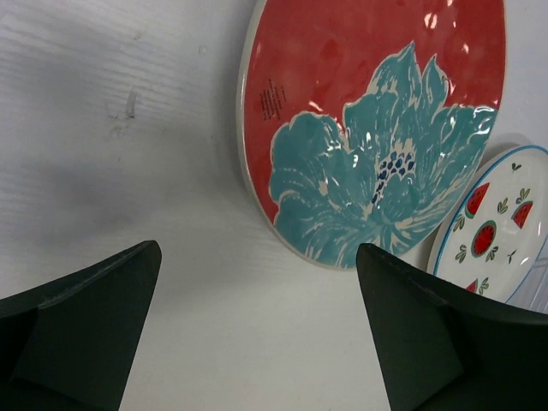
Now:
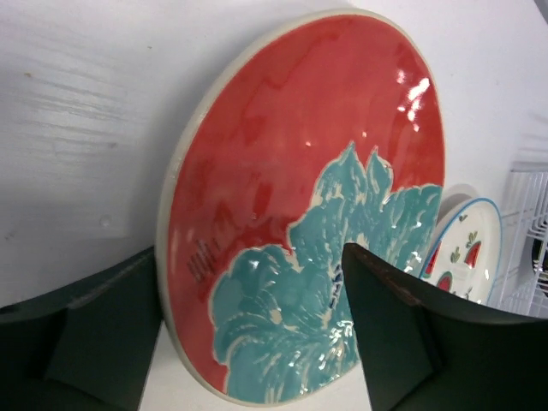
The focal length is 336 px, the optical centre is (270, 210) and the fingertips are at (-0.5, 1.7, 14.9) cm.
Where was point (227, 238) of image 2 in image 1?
[292, 92]
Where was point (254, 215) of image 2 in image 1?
[317, 81]
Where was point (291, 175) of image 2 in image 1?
[353, 54]
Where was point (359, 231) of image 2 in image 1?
[408, 135]
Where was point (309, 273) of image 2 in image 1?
[357, 159]
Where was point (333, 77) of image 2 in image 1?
out of view
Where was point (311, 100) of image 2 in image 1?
out of view
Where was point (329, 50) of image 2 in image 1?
out of view
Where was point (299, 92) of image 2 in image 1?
out of view
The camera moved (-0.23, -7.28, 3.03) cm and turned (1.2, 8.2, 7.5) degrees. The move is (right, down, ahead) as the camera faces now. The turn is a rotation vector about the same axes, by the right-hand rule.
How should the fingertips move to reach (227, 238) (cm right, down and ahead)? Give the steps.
Same point in image 1: (292, 92)
Lens distortion: small
With the camera's turn undone = (292, 92) rotated by (-1.2, -8.2, -7.5) degrees = (229, 101)
Parallax in y = 101 - 238 = -137 px
Pixels from centre = 101 - 210 = -109 px
Depth = (focal length * move down - pixels from centre * move ahead) / parallax = (336 * (-7.28) - (-109) * 3.03) / (-137) = (-2446.08 - (-330.27)) / (-137) = -2115.81 / (-137) = 15.4 cm
Right of the camera = (x - centre x) * depth / focal length = (227 - 270) * 15.4 / 336 = -2.0 cm
Down from the camera = (y - centre y) * depth / focal length = (238 - 210) * 15.4 / 336 = 1.3 cm
From the fingertips = (right, down, depth) - fingertips = (-2.0, 1.3, 15.4) - (-0.5, 1.7, 14.9) = (-1.5, -0.4, 0.5) cm
Would closing now pinch that exact spot? maybe
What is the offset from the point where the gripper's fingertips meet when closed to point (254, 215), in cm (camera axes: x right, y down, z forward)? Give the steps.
Same point in image 1: (317, 81)
Lens distortion: small
With the camera's turn undone = (317, 81) rotated by (-1.2, -8.2, -7.5) degrees = (252, 88)
Parallax in y = 88 - 215 = -127 px
Pixels from centre = 88 - 210 = -122 px
Depth = (focal length * move down - pixels from centre * move ahead) / parallax = (336 * (-7.28) - (-122) * 3.03) / (-127) = (-2446.08 - (-369.66)) / (-127) = -2076.42 / (-127) = 16.3 cm
Right of the camera = (x - centre x) * depth / focal length = (254 - 270) * 16.3 / 336 = -0.8 cm
Down from the camera = (y - centre y) * depth / focal length = (215 - 210) * 16.3 / 336 = 0.2 cm
From the fingertips = (right, down, depth) - fingertips = (-0.8, 0.2, 16.3) - (-0.5, 1.7, 14.9) = (-0.3, -1.5, 1.4) cm
Would closing now pinch that exact spot? no
